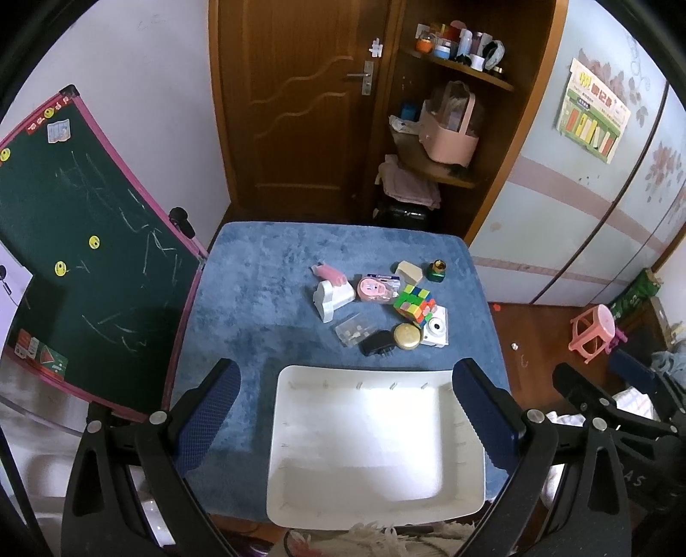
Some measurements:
> How much distance lies between the pink strip at <172, 358> and the smooth white plastic tray at <386, 447>, point to point (centimeters)?
54.4 centimetres
> Width of the colourful puzzle cube at <415, 302> please. I need it in centimeters.
7.6 centimetres
> How far off is the colourful puzzle cube at <415, 302> from whoever took this picture (centimeters)?
47.2 centimetres
